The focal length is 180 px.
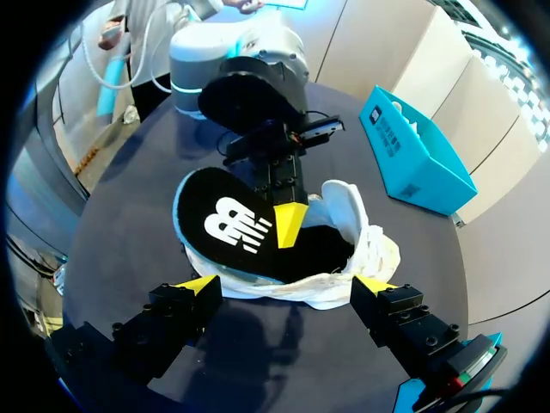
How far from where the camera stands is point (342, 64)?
117.5 centimetres

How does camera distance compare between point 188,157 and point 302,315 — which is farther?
point 188,157

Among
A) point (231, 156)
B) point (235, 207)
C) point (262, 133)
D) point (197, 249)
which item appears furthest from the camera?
point (231, 156)

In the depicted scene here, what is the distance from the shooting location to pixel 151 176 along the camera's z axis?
260 mm

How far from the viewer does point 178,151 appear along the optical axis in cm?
30.1

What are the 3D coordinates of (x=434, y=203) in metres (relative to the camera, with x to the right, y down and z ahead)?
(0.392, -0.022, 0.363)

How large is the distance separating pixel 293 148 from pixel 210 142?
0.832 feet

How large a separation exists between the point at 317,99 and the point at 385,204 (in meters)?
0.434

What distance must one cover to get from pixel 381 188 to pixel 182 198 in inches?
15.91

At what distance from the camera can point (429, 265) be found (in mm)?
302

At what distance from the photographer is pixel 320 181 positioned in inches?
13.30

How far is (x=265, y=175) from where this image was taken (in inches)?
6.41

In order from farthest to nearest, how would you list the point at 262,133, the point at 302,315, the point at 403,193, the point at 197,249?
the point at 403,193, the point at 302,315, the point at 262,133, the point at 197,249

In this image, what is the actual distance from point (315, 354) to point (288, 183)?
22.2 centimetres

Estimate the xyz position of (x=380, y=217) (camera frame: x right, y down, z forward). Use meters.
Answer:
(0.188, 0.011, 0.331)

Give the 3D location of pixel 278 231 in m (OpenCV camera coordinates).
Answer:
(-0.007, 0.016, 0.145)

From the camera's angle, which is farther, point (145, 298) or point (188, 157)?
point (188, 157)

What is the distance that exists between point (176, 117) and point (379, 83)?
159.4 cm

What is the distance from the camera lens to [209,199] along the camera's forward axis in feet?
0.333

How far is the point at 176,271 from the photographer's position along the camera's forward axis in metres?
0.203

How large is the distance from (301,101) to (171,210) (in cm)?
23.8

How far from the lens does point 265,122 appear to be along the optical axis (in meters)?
0.152

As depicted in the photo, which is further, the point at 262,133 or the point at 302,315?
the point at 302,315
